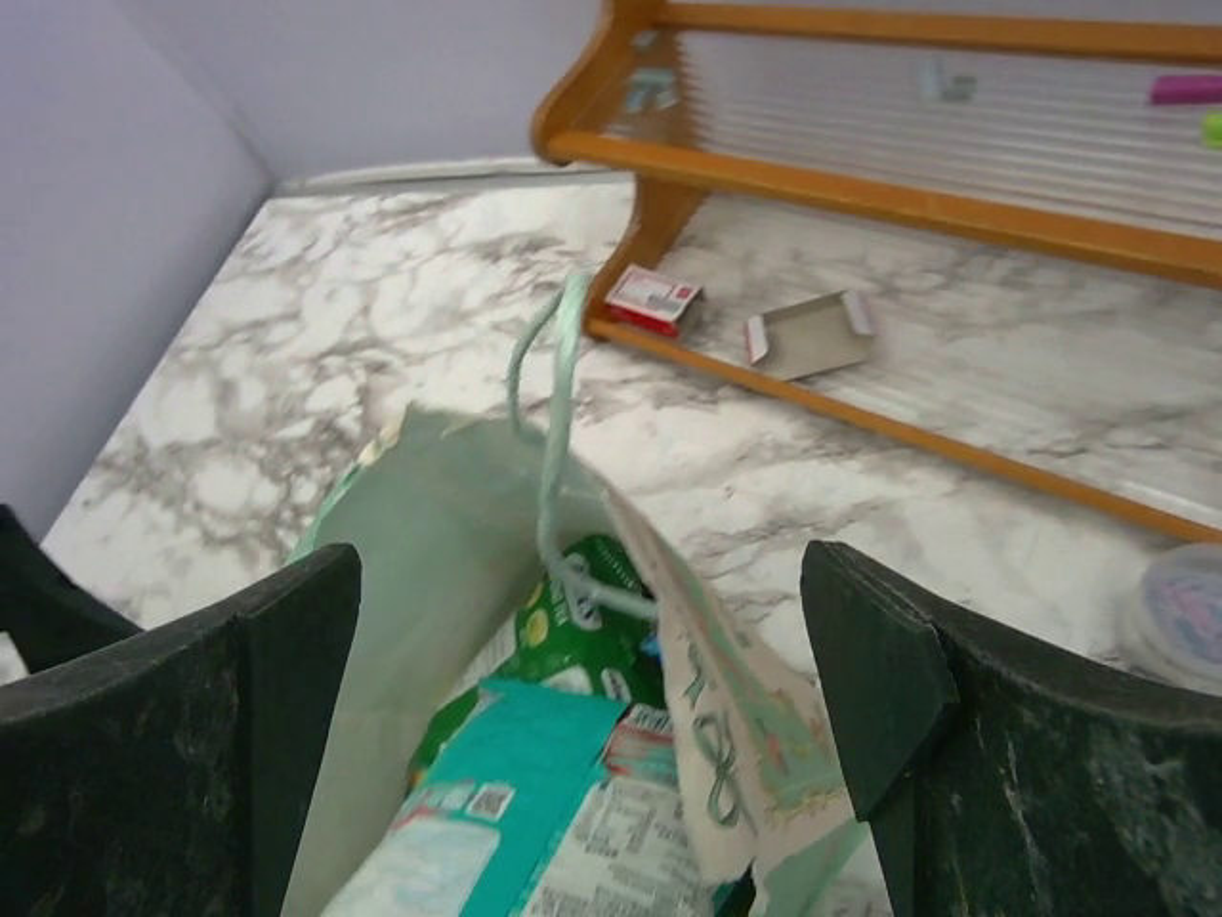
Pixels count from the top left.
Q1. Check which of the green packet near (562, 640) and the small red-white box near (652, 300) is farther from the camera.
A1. the small red-white box

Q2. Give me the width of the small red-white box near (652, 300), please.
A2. 0.045 metres

